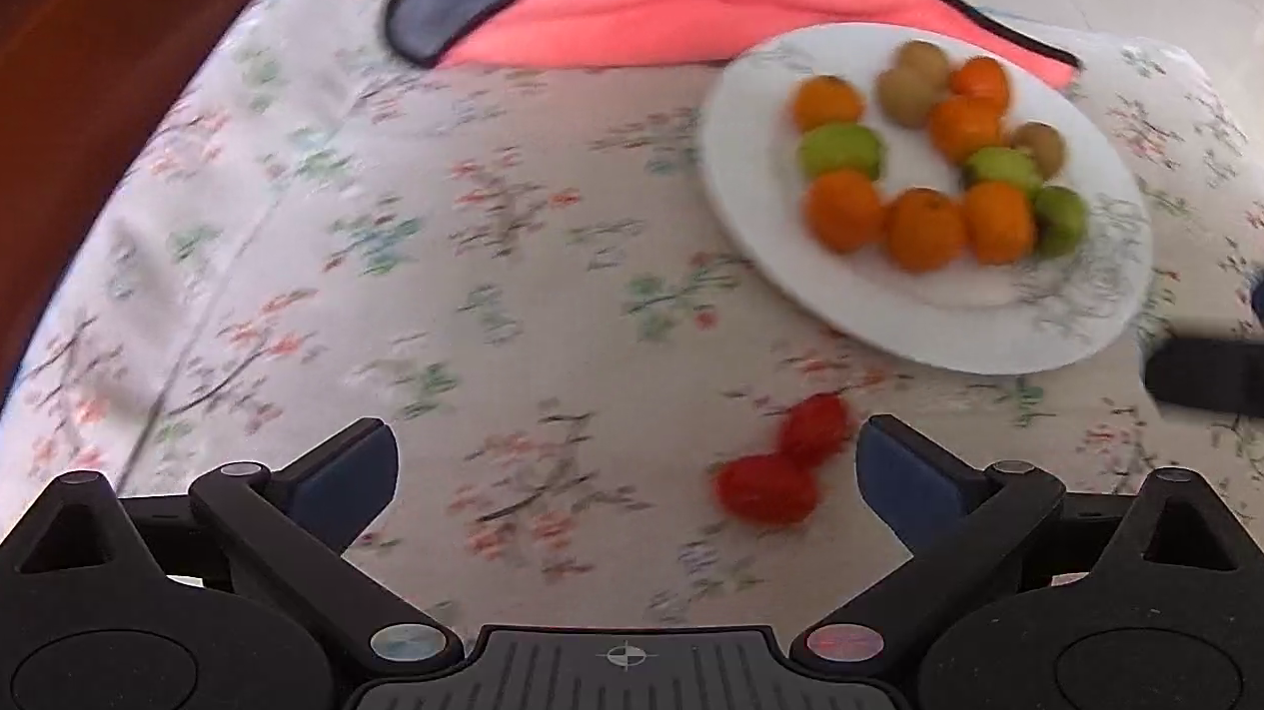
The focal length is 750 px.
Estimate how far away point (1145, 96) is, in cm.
36.7
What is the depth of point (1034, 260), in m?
0.273
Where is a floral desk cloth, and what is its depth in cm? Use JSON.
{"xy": [491, 261], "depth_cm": 27.1}
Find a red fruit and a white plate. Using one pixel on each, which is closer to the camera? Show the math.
Red fruit: at (763, 490), depth ≈ 20.3 cm
White plate: at (1035, 315), depth ≈ 24.8 cm
Compare the depths: 20.3 < 24.8
Closer: red fruit
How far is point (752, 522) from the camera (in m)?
0.210
